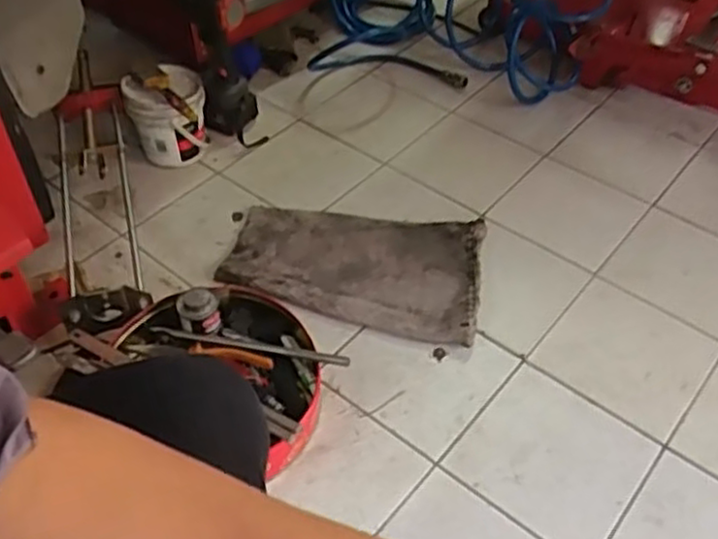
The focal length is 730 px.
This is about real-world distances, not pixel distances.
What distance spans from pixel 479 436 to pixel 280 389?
25.5cm

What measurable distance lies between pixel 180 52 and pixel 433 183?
0.630 meters

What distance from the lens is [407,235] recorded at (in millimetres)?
1113

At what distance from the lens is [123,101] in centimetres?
116.5

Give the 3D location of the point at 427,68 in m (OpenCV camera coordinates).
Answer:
(0.136, -0.400, 1.456)

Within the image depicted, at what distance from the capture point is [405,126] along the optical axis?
1317mm

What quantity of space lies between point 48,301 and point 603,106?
101.5 cm

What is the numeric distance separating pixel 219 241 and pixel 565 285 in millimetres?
515

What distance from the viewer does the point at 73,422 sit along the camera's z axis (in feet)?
1.023

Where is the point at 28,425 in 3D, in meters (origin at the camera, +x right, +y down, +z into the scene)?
(-0.131, 0.062, 0.291)

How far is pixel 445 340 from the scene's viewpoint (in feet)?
3.220

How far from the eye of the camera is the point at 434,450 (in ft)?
2.889

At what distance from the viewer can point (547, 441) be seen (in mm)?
888

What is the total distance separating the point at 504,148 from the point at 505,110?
0.107 m

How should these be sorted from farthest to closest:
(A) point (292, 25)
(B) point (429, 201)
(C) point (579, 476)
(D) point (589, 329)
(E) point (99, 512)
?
(A) point (292, 25) > (B) point (429, 201) > (D) point (589, 329) > (C) point (579, 476) > (E) point (99, 512)

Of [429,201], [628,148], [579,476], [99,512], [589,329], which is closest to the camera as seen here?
[99,512]

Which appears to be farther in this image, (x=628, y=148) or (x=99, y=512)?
(x=628, y=148)

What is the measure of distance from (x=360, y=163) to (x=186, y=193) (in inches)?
11.60

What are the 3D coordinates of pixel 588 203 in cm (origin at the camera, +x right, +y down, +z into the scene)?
(37.0, -10.7, 118.1)

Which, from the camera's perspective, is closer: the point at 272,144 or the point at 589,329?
the point at 589,329

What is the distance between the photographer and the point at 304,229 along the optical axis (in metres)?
1.120

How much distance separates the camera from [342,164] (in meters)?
1.254

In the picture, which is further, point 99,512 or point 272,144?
point 272,144
